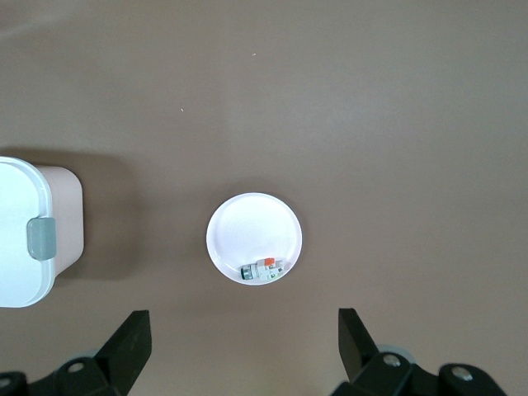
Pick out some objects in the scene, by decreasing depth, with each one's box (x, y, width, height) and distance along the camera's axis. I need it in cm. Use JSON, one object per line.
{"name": "white plate", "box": [206, 192, 96, 93], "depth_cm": 62.1}
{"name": "white plastic container", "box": [0, 157, 83, 151], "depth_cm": 47.5}

